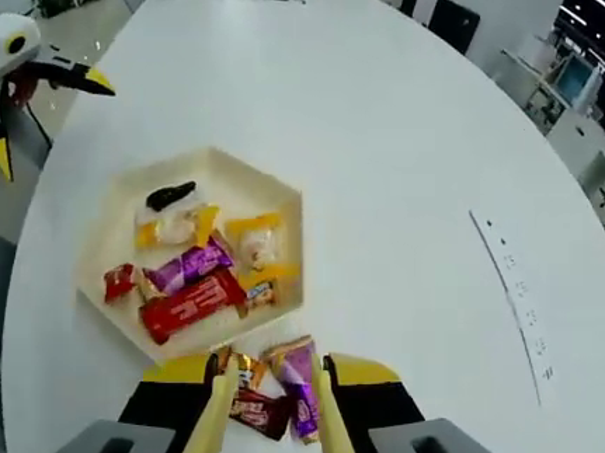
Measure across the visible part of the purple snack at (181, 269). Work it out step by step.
Physical span ≈ 6.8 cm
Edge pixels: (152, 284), (223, 249)
Apparent span = √((223 − 152)² + (284 − 249)²) = 79 px
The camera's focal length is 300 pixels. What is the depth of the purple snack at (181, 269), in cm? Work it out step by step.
Depth = focal length × physical span ÷ apparent span = 300 × 6.8 ÷ 79 = 25.8 cm
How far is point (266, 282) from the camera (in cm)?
24.4
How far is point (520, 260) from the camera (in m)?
0.313
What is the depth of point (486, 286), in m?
0.285
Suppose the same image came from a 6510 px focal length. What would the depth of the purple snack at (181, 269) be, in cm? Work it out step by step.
Depth = focal length × physical span ÷ apparent span = 6510 × 6.8 ÷ 79 = 560.4 cm
